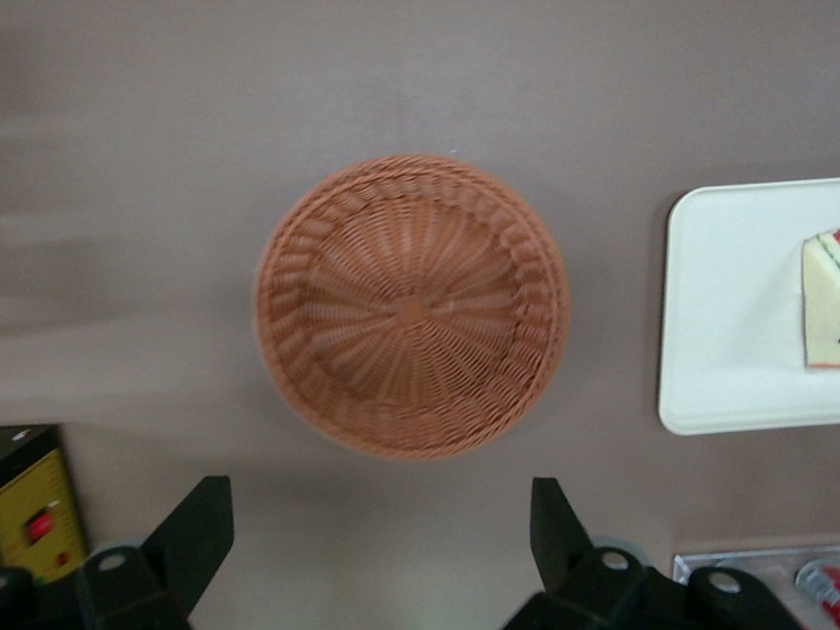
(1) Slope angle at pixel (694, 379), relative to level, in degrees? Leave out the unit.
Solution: 0
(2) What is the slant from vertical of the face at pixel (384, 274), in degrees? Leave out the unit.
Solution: 87
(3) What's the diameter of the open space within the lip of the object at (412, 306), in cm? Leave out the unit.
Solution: 27.3
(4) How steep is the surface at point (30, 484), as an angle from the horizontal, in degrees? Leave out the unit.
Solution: 88
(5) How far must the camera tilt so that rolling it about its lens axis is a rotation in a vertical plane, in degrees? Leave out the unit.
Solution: 76
